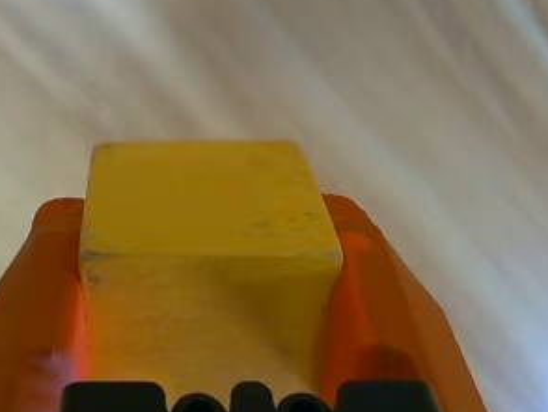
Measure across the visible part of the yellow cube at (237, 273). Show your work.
Physical size ≈ 4.2 cm
Edges: (81, 273), (338, 273)
Size in pixels = 338 − 81 = 257 px
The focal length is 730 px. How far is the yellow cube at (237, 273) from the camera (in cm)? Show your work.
Depth = focal length × physical size ÷ size in pixels = 730 × 4.2 ÷ 257 = 11.9 cm
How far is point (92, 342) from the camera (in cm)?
12.8
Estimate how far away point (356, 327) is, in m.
0.11
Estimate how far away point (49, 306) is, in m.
0.11
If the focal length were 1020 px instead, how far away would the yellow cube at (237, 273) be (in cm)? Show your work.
Depth = focal length × physical size ÷ size in pixels = 1020 × 4.2 ÷ 257 = 16.7 cm
